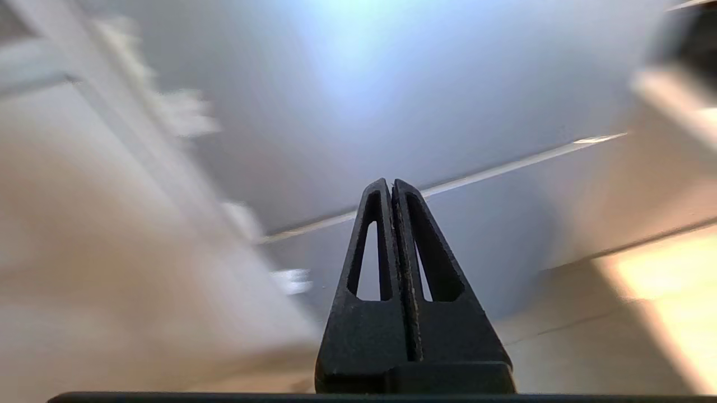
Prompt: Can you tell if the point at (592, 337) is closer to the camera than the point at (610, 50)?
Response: No.

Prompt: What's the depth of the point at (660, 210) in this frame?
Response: Its depth is about 41.4 inches.

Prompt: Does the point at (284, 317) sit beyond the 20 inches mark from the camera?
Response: Yes.

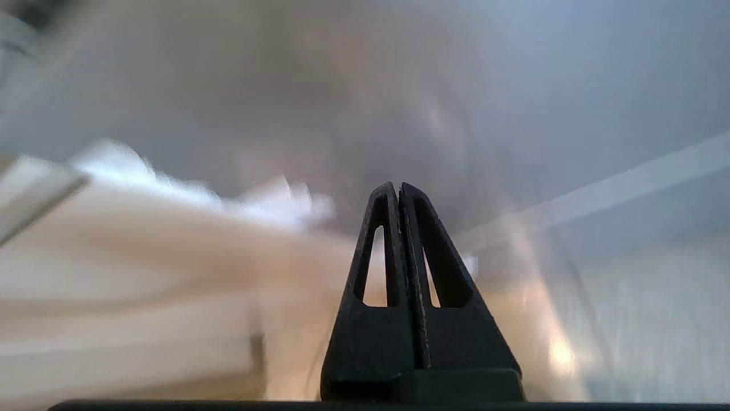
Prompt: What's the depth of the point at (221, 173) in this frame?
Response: Its depth is about 12.6 inches.

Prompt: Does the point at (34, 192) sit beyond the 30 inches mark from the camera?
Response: No.

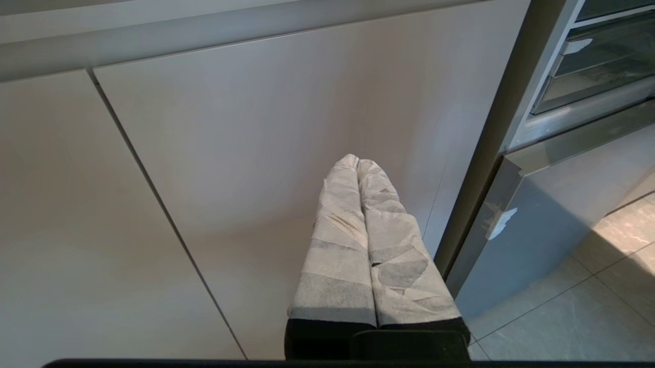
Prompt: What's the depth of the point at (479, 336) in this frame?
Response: Its depth is about 46.3 inches.

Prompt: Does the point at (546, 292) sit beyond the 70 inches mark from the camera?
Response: No.

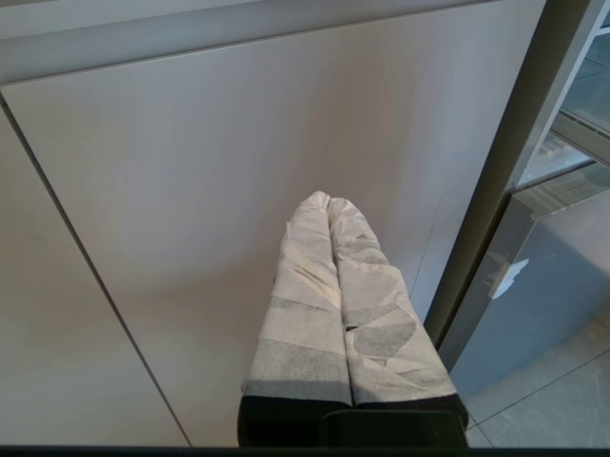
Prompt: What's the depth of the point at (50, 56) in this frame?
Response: Its depth is about 11.4 inches.

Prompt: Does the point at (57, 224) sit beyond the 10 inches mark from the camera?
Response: Yes.

